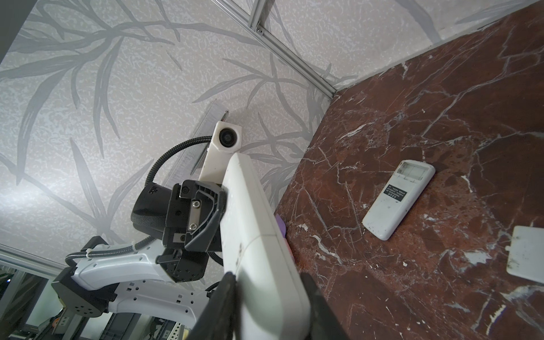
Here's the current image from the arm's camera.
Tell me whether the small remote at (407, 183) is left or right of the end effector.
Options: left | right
right
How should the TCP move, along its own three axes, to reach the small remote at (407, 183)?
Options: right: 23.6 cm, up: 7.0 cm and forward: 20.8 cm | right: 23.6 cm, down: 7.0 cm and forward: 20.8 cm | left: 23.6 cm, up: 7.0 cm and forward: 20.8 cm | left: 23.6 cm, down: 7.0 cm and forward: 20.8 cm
right: 23.6 cm, down: 7.0 cm and forward: 20.8 cm
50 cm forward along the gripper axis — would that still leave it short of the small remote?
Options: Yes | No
No
